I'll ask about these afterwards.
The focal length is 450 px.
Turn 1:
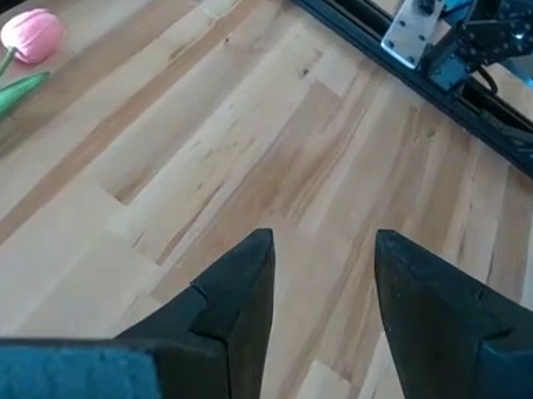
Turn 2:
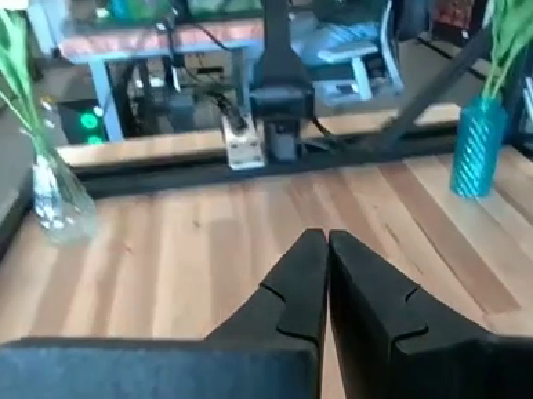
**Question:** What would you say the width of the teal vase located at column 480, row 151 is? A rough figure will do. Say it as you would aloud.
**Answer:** Two inches.

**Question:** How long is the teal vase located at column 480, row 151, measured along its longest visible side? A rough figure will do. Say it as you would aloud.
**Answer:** Five inches.

